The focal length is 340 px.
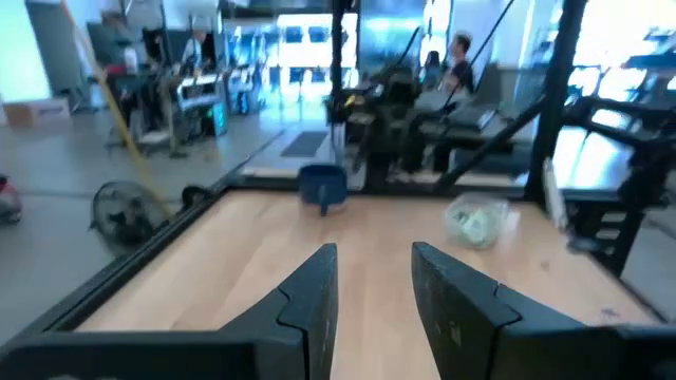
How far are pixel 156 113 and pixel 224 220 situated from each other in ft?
13.65

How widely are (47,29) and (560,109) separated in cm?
650.7

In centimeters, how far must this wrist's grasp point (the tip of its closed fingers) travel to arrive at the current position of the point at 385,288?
40.3

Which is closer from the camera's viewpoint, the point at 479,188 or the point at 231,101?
the point at 479,188

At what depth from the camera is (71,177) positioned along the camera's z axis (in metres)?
3.43

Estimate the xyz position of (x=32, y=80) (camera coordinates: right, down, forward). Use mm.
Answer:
(-4325, -1580, 4749)

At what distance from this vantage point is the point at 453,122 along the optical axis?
1.22 meters

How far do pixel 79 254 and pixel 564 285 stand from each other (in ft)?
8.57

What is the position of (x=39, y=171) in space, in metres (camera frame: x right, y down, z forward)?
(-3.230, -0.235, 3.629)

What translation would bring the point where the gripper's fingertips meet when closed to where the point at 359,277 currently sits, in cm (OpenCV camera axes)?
(1.8, 10.7, 40.7)

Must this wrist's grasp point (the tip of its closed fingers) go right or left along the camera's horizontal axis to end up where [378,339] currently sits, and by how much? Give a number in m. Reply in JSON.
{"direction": "right", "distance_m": 0.035}

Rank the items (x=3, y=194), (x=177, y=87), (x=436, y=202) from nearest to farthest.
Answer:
(x=436, y=202) → (x=3, y=194) → (x=177, y=87)

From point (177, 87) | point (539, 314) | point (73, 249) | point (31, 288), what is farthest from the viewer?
point (177, 87)

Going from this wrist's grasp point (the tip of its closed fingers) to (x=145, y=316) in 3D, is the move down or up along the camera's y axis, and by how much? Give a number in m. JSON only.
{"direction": "down", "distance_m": 0.139}

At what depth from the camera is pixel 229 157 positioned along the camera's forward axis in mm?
4041

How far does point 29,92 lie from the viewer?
15.501ft

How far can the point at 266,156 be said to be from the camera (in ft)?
12.22

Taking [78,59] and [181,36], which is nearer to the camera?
[181,36]

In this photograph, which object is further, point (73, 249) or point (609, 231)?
point (73, 249)

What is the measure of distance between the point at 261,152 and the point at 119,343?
4.00m

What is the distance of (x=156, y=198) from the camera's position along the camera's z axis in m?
1.75

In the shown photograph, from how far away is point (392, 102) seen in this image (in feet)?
2.06

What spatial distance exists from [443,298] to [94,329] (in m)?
0.49

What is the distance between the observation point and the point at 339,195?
0.71 m

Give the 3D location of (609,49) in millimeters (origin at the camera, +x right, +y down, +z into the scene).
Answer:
(2508, -1346, 3153)

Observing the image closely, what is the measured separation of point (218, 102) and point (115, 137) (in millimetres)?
1660

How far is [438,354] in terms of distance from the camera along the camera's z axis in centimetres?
8.5
